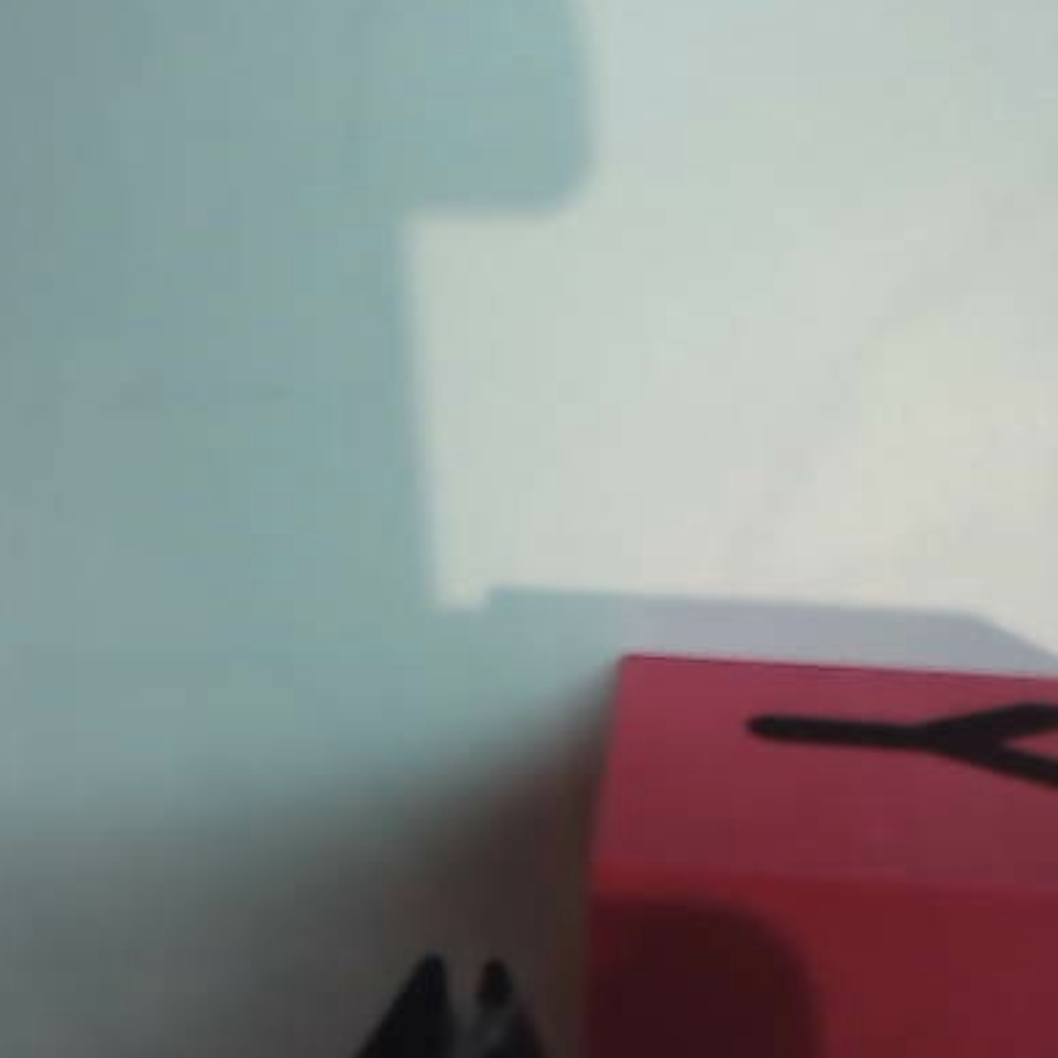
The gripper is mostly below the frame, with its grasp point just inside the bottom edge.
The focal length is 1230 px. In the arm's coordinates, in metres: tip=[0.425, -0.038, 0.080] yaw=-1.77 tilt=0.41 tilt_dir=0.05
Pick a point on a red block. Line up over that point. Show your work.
Red block: at (928, 920)
Spot straight below the gripper: (539, 814)
Error right in the picture ≈ 0.034 m
Error up in the picture ≈ 0.012 m (measured parallel to the ground, though from here the point appears below the landing spot)
Picture right, in the arm's axes = (cos(yaw), sin(yaw)) = (cos(-1.77), sin(-1.77)) = (-0.198, -0.980)
Picture up, in the arm's axes = (-sin(yaw), cos(yaw)) = (0.980, -0.198)
Move = error right * picture right + error up * picture up = 0.034 * (-0.198, -0.980) + 0.012 * (0.980, -0.198) = (0.005, -0.036) m
New position = tip + move = (0.425, -0.038) + (0.005, -0.036) = (0.430, -0.074) m
Length of the move = sqrt(0.005^2 + (-0.036)^2) = 0.036 m
Already lined up (within 0.02 m)? 0.036 >= 0.02, so no
